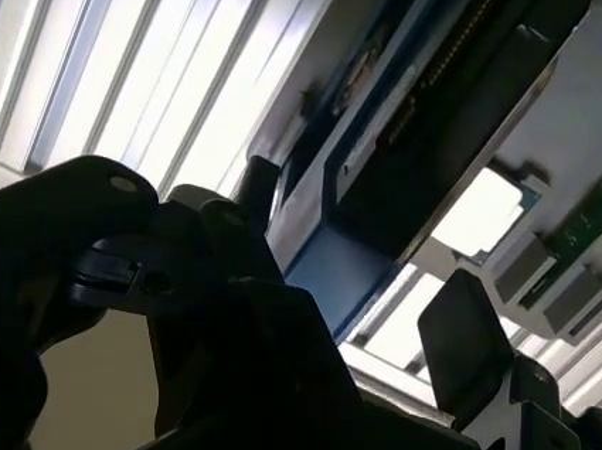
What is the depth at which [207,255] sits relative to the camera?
10.3 cm

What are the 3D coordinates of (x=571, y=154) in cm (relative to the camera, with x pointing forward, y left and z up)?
(26.1, -12.9, 3.4)

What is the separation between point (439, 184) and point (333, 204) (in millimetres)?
23

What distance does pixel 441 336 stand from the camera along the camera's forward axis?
0.461 ft

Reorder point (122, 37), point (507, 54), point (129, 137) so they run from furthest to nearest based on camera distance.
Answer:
point (129, 137), point (122, 37), point (507, 54)

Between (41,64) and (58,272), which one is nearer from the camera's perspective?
(58,272)

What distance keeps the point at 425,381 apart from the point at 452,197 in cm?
24.2

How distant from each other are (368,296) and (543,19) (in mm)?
67

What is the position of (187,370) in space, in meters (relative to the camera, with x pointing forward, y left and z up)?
(0.097, 0.020, -0.025)

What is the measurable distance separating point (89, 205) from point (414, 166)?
0.208ft

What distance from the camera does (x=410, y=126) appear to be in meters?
0.115

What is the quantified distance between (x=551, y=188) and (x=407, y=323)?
4.32 inches

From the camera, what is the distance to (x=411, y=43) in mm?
139

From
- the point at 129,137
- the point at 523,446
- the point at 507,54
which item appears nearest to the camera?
the point at 523,446

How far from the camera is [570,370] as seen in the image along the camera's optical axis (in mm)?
329

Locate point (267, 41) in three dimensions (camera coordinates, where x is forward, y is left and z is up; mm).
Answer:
(257, 15, 82)

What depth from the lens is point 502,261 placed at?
0.283m

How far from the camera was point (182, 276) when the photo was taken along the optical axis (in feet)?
0.320

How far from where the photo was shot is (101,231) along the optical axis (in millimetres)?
91

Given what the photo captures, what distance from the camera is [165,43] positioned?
26.0cm

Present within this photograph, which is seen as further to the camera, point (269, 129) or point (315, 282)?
point (269, 129)
